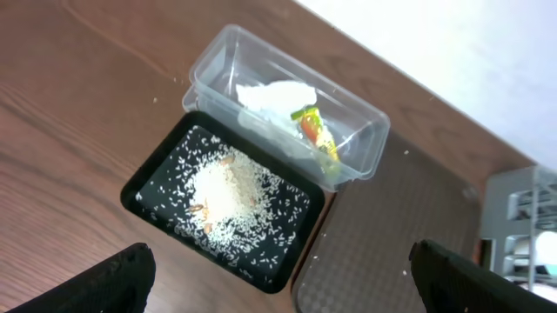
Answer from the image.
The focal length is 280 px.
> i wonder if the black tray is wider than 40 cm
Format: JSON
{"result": false}
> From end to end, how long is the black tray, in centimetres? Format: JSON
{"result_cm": 28.7}
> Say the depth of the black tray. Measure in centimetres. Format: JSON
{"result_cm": 44.0}
